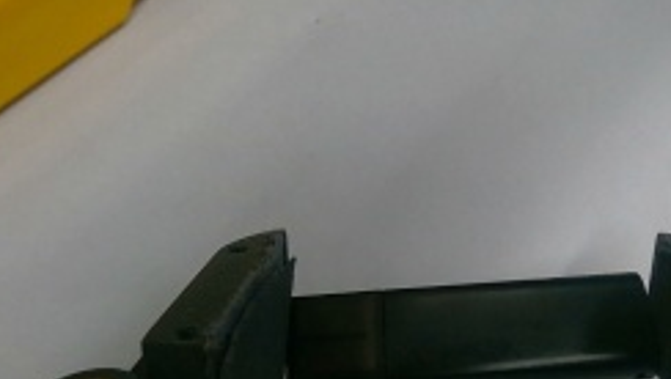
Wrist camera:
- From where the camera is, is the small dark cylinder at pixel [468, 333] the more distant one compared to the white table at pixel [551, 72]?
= no
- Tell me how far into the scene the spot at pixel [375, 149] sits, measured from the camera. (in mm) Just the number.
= 141
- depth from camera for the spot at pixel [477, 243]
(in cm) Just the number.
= 12.5
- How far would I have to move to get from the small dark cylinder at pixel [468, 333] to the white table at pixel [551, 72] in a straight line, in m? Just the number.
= 0.092
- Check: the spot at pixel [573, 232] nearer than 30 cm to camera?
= yes
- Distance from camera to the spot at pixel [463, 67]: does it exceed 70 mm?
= yes
